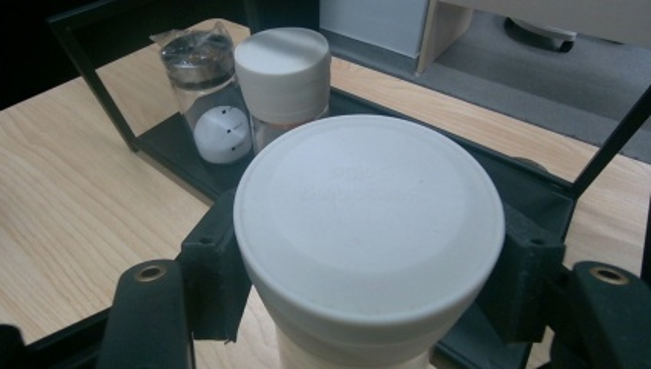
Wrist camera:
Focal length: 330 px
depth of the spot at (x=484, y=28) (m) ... 2.04
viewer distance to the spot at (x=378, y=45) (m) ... 1.75
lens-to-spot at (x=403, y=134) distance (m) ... 0.08
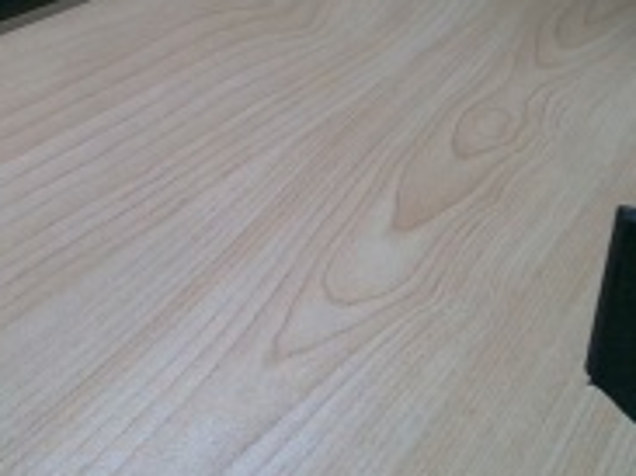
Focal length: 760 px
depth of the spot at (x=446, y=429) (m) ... 0.21
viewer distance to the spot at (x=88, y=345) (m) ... 0.20
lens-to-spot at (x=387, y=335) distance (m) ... 0.23
